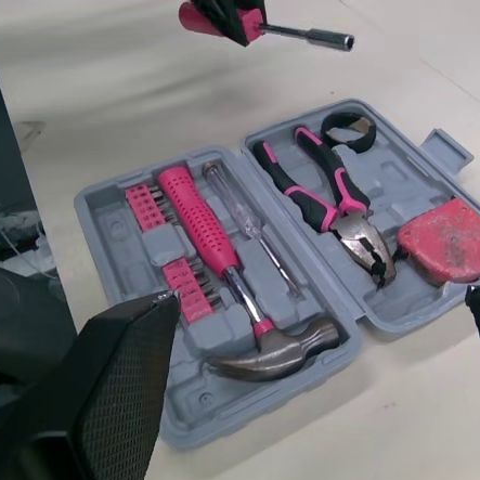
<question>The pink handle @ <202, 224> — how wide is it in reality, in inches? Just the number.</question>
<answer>0.9</answer>
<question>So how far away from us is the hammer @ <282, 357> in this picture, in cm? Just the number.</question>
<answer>23.4</answer>
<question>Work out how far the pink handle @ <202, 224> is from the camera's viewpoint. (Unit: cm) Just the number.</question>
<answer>28.6</answer>
